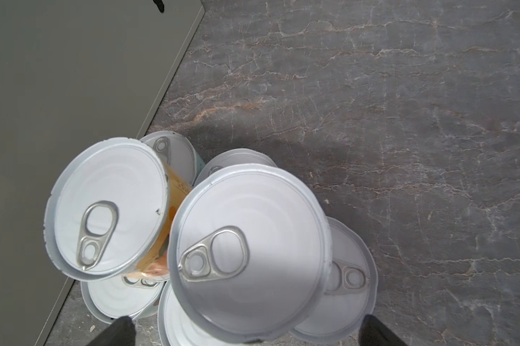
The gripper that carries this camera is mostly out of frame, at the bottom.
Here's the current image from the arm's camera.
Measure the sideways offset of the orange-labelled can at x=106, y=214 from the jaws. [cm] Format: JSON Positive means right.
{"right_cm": -7.3}
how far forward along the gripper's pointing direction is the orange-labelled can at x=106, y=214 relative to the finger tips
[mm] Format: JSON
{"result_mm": 50}
